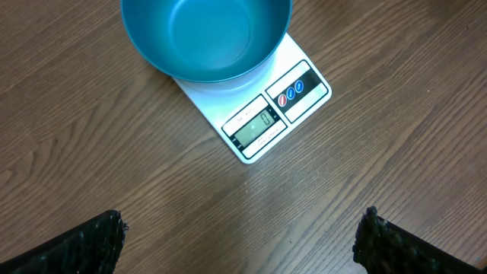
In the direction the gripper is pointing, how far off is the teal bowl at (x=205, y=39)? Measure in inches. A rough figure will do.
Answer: 10 in
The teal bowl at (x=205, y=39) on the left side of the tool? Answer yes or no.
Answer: yes
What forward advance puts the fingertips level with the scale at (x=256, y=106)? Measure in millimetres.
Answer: 229 mm
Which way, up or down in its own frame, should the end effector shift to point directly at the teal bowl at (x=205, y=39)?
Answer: up
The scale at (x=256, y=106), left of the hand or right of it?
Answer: right
